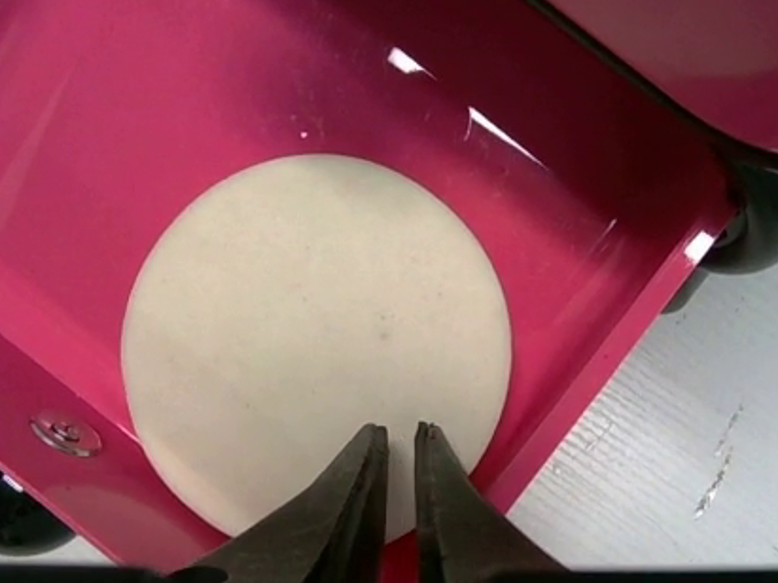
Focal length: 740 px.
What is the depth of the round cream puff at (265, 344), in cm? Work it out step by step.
Actual size ≈ 8.7 cm
Edge pixels: (122, 341), (511, 350)
Size in the image = √((511 − 122)² + (350 − 341)²) = 389 px
Depth = focal length × actual size ÷ size in the image = 740 × 8.7 ÷ 389 = 16.6 cm
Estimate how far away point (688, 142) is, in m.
0.137
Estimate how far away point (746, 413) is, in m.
0.233
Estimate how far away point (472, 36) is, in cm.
16.1
